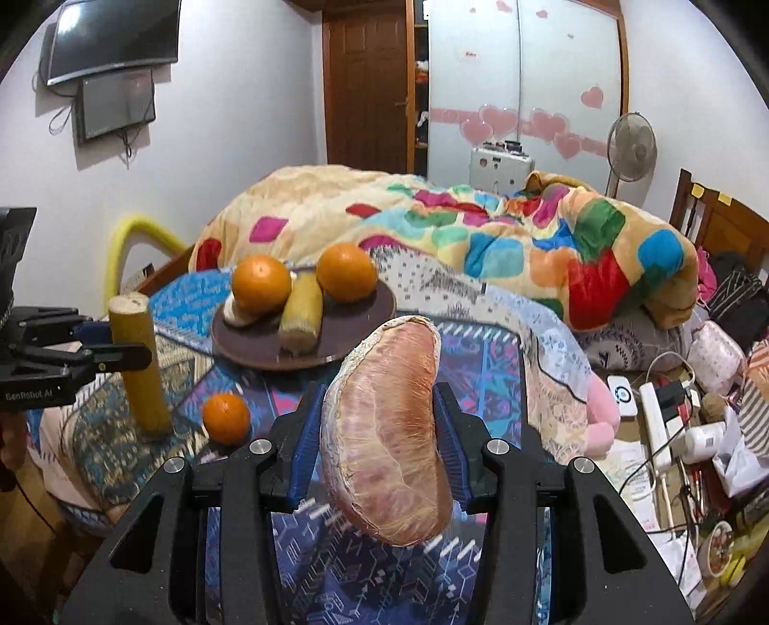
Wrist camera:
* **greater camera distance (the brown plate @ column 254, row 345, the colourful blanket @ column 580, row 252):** The colourful blanket
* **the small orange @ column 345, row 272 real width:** 5.7cm
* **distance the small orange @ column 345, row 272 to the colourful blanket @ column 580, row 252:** 53.3cm
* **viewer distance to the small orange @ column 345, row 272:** 29.1cm
